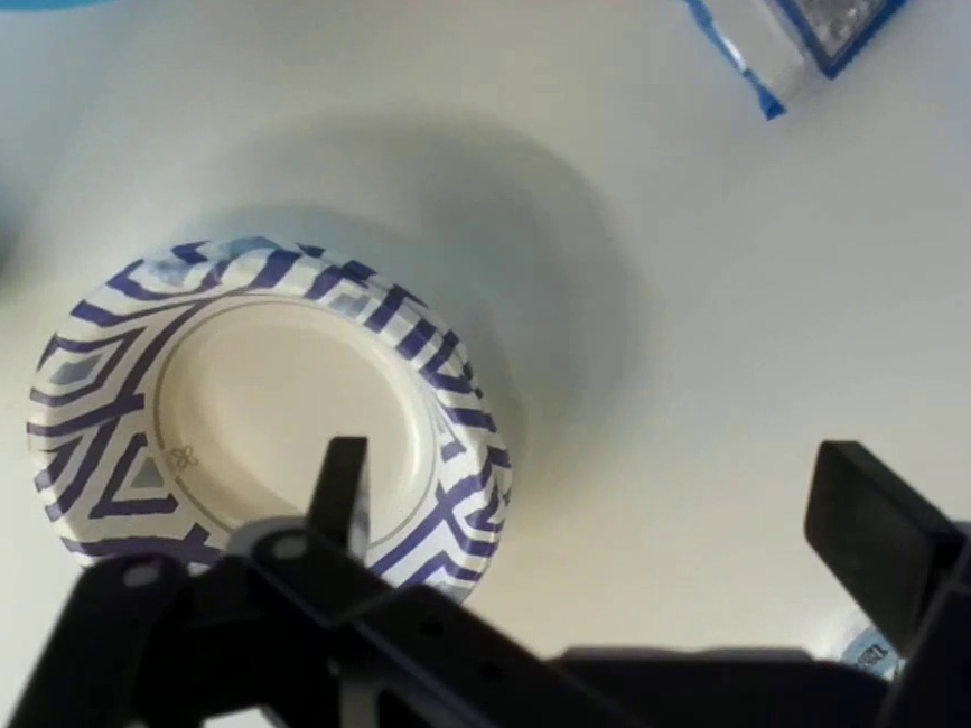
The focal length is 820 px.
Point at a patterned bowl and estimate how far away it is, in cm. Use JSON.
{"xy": [243, 350], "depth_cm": 27.4}
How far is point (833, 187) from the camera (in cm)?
23.9
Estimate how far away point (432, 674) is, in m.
0.083
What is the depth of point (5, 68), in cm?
24.7
